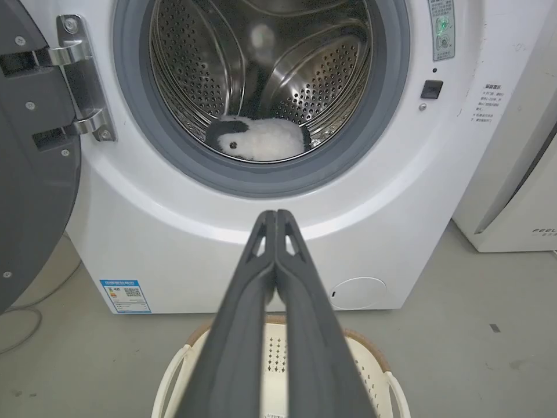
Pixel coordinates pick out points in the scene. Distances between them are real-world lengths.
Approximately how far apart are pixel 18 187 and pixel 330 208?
38.9cm

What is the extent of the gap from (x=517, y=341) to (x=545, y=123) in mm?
474

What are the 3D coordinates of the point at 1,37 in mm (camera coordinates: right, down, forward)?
(-239, -148, 229)

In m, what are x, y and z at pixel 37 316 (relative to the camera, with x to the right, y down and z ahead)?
(-0.521, 0.232, 0.605)

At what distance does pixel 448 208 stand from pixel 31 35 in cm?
55.1

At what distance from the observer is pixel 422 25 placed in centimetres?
30.0

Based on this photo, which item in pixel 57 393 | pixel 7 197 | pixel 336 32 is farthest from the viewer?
pixel 336 32

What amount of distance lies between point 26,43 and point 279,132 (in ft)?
1.289

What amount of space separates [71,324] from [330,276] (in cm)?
54.8

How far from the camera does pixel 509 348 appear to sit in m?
0.585

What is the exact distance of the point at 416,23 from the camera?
299mm

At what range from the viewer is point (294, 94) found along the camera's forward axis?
721 mm

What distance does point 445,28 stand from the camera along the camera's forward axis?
0.989 ft

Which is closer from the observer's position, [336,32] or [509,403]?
[509,403]

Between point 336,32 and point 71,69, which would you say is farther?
point 336,32

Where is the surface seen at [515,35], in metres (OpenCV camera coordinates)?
(0.259, -0.190, 0.289)

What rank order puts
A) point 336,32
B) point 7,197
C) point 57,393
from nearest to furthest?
point 7,197, point 57,393, point 336,32

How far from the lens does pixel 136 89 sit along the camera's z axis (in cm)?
33.2

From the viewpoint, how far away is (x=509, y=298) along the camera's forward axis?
0.685m

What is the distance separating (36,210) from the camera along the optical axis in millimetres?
311

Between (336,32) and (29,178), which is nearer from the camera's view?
(29,178)

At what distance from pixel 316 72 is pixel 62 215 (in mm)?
599

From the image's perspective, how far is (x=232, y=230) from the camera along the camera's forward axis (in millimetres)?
470
